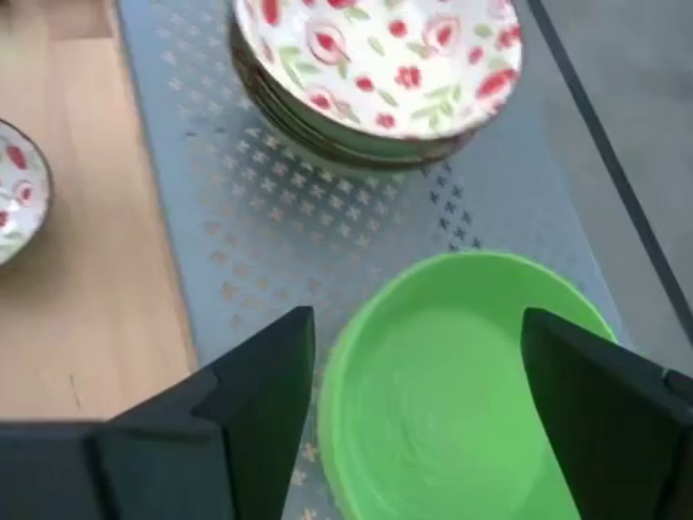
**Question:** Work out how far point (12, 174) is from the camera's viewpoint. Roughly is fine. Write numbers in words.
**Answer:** Three hundred forty-one millimetres

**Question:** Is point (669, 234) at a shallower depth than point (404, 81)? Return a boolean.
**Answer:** False

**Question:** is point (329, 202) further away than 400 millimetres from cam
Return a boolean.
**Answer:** False

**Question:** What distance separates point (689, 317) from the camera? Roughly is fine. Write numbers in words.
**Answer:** One thousand four hundred thirty-two millimetres

